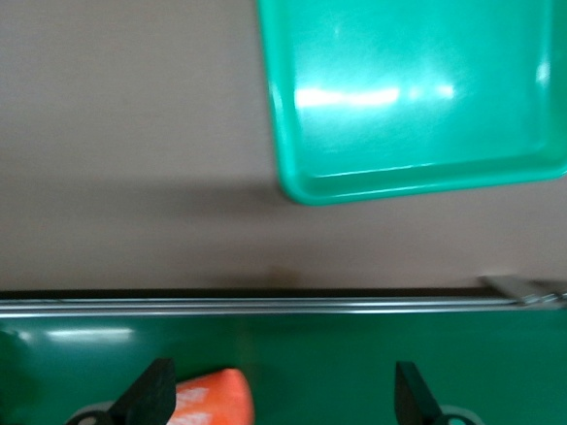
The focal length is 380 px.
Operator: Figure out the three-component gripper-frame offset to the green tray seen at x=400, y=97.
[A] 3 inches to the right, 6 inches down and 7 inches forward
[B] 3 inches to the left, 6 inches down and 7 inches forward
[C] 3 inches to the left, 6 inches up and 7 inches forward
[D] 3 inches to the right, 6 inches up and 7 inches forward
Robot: [D] 3 inches to the right, 6 inches up and 7 inches forward
